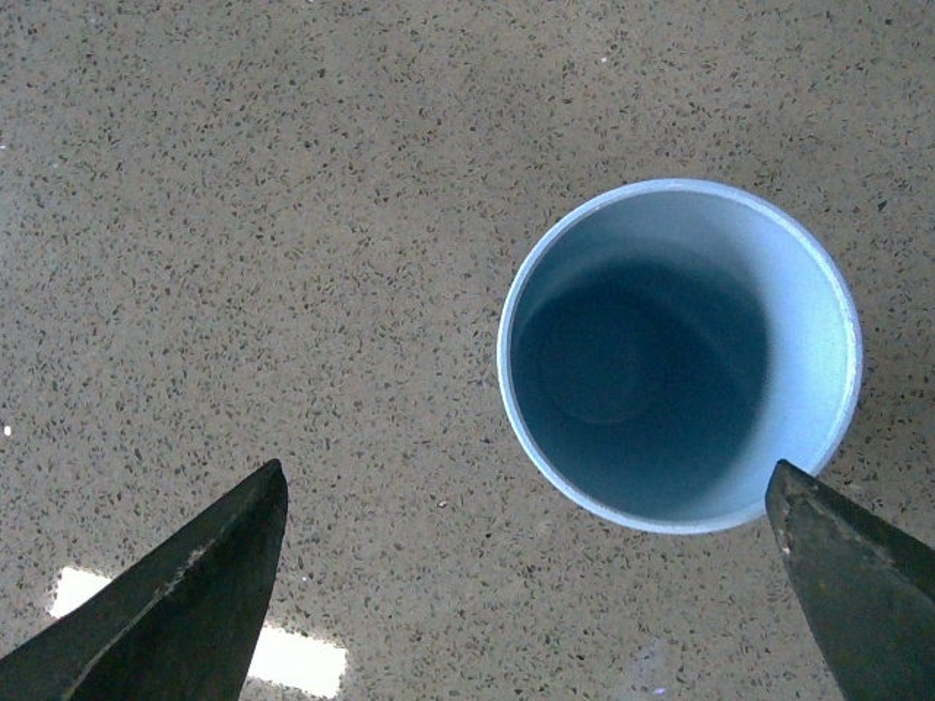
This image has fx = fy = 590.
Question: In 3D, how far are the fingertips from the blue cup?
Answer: 0.145 m.

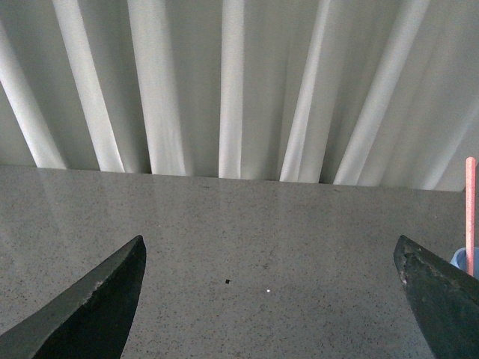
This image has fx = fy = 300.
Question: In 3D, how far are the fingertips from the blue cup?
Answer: 0.361 m.

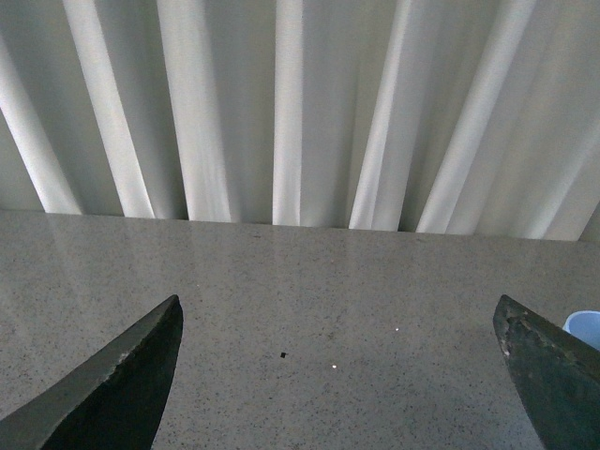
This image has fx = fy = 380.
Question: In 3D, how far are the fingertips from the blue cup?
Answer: 0.368 m.

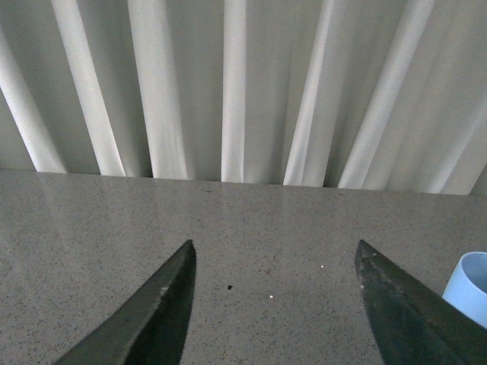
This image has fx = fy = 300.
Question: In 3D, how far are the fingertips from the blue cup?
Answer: 0.321 m.

